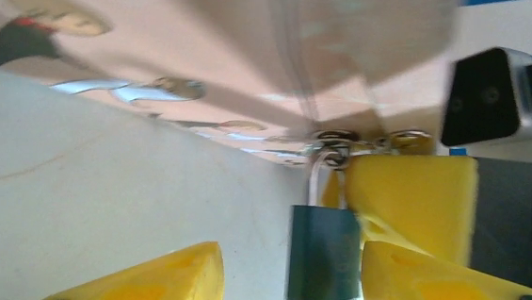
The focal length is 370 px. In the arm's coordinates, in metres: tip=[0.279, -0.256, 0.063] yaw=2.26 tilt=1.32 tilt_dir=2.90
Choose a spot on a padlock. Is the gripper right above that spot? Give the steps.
Padlock: pixel (323, 253)
Going straight down, the gripper lands at: (136, 251)
Gap right in the picture: about 0.004 m
Gap up in the picture: about 0.000 m
Picture right, in the arm's axes = (cos(yaw), sin(yaw)) = (cos(2.26), sin(2.26)) = (-0.636, 0.772)
Picture up, in the arm's axes = (-sin(yaw), cos(yaw)) = (-0.772, -0.636)
Move = gap right * picture right + gap up * picture up = 0.004 * (-0.636, 0.772) + 0.000 * (-0.772, -0.636) = (-0.003, 0.003) m
Target = tip + move = (0.279, -0.256) + (-0.003, 0.003) = (0.276, -0.253) m
Length of the move = sqrt((-0.003)^2 + 0.003^2) = 0.004 m
Lined up (within 0.02 m)? 0.004 < 0.02, so yes
